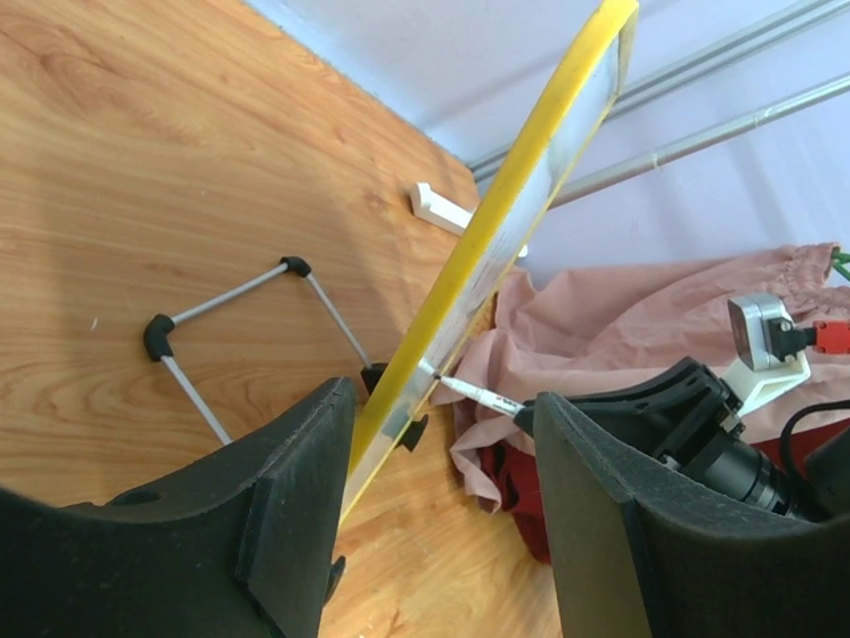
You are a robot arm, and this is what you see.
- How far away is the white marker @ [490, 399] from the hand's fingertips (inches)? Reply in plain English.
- The separation between the fingertips and the white marker @ [490, 399] measures 9.5 inches.
